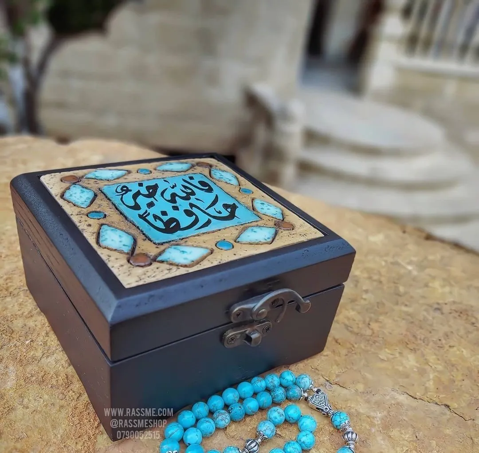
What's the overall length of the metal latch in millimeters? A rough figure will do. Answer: approx. 41 mm
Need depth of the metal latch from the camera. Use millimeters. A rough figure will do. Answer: approx. 312 mm
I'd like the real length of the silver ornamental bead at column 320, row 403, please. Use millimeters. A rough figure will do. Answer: approx. 14 mm
